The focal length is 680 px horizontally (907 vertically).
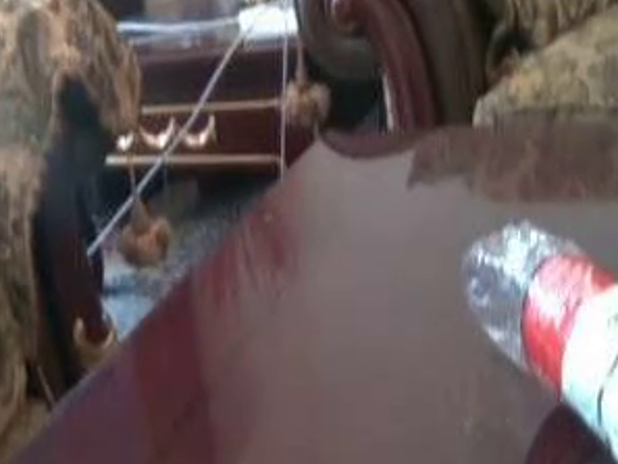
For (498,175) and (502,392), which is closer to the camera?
(502,392)

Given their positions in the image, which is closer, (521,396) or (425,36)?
(521,396)

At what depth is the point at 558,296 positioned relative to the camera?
13.60 inches

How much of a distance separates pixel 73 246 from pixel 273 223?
47.9 cm

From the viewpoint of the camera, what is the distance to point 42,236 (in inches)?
36.00

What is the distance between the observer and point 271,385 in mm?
419

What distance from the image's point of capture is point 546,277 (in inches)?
14.06

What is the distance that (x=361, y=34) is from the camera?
126.0 centimetres

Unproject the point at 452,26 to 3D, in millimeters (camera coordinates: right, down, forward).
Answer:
(239, -260, 1215)

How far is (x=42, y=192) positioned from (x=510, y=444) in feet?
2.412

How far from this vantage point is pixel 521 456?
34.2 cm

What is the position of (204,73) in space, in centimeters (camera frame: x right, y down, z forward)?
(-23.4, -26.0, 150.4)

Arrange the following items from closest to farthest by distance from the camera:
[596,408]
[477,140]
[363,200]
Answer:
[596,408]
[363,200]
[477,140]

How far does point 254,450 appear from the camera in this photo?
1.210 ft

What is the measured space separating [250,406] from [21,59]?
2.220 feet

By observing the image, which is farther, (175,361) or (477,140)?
(477,140)

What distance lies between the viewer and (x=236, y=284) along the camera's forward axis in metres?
0.542

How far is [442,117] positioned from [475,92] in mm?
62

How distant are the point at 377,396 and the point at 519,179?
0.301m

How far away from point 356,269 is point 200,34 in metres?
1.202

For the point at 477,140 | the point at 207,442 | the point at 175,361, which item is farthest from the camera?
the point at 477,140

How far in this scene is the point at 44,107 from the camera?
90.8 cm

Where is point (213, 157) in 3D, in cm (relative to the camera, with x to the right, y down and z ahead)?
(-22.4, -12.8, 156.1)
